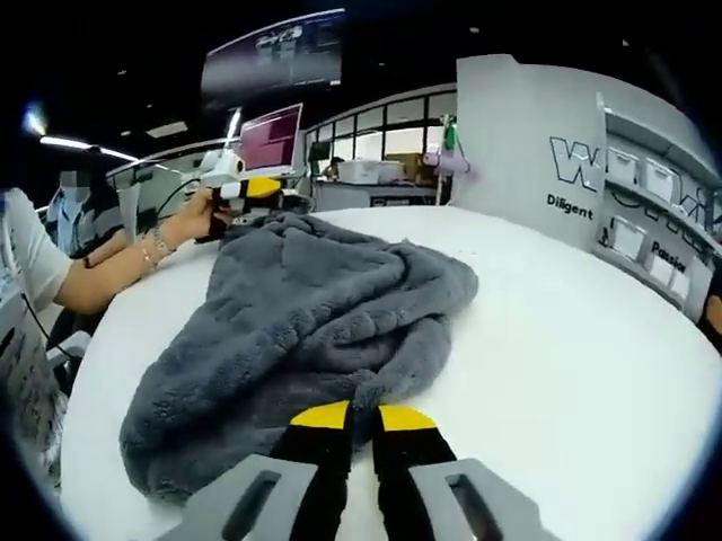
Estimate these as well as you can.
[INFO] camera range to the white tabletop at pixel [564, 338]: 19.5 cm.
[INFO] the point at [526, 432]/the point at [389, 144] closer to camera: The point at [526, 432].
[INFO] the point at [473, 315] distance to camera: 23.9 cm.
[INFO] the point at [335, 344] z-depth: 14.7 cm.
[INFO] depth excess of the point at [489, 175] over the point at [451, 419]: 199.3 cm.
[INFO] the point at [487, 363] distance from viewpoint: 17.4 cm.
